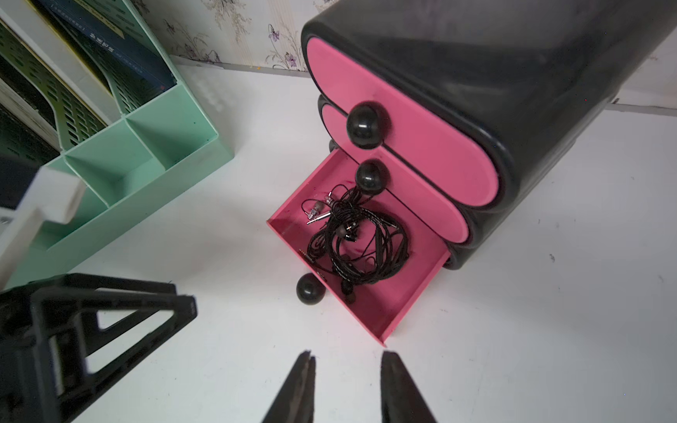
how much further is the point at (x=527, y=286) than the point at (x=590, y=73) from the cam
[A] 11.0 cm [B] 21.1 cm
A

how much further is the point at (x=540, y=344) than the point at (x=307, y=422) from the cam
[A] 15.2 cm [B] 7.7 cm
A

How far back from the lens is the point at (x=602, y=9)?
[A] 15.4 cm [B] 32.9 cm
A

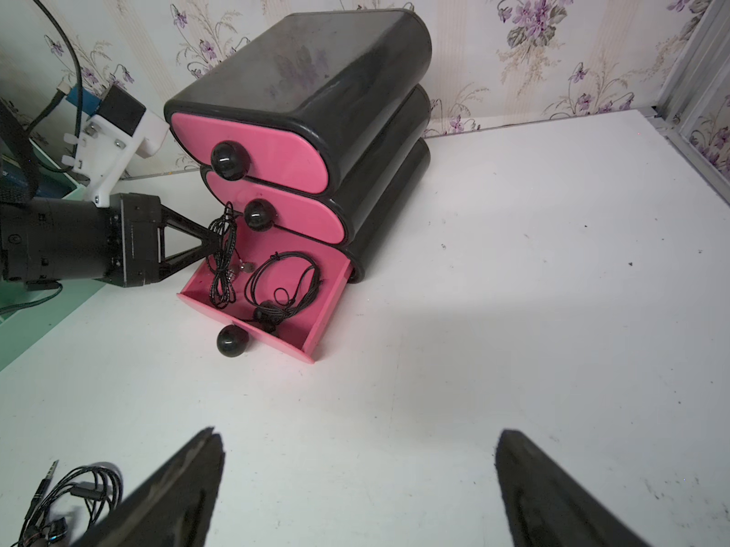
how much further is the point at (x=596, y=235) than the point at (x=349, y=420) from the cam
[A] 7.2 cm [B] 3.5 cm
A

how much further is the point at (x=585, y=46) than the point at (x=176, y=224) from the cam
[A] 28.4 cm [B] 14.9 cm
B

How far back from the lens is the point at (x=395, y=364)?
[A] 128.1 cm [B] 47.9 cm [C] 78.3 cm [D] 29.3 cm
D

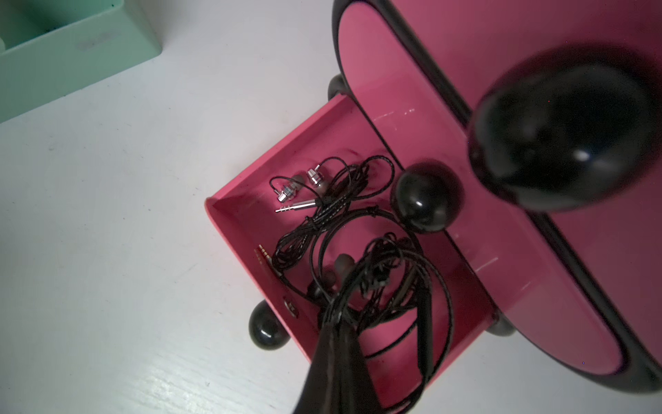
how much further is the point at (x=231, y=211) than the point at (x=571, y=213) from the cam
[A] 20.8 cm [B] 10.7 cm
B

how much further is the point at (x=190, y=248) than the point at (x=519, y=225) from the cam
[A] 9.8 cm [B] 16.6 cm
A

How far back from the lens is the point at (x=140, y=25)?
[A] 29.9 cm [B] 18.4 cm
B

